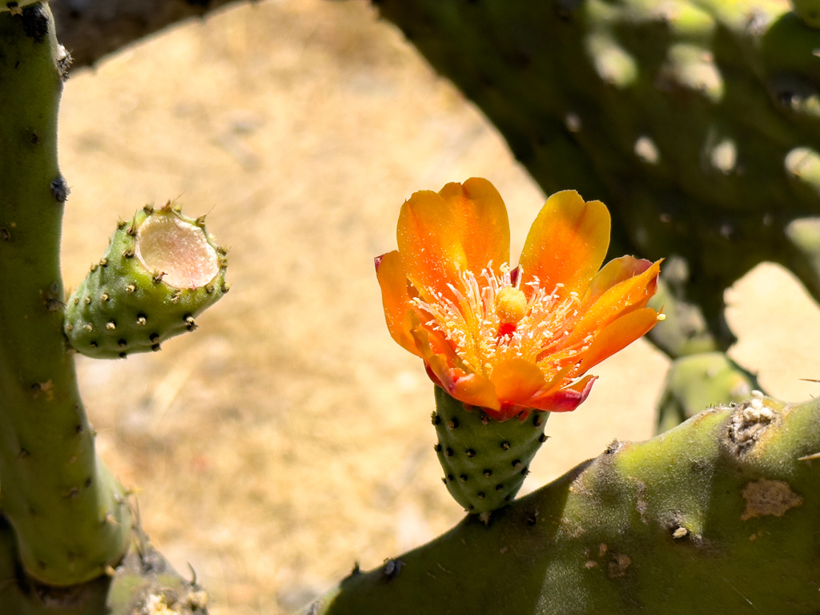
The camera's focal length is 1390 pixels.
The depth of the cluster of white stamen is 323mm.
In terms of distance to the camera, between point (42, 55) and point (66, 389) the larger belongs to point (66, 389).
The white cut surface at (176, 251) is at a depth of 332mm.
The range from the camera to point (666, 523) is 321mm.
Seen from the camera, point (524, 500) lies at a depth of 344mm.
Measured point to point, the white cut surface at (176, 251) and the cluster of white stamen at (488, 329) are 76mm apart.
The Euclidean distance from point (524, 500) to point (66, 389) measures 123mm.
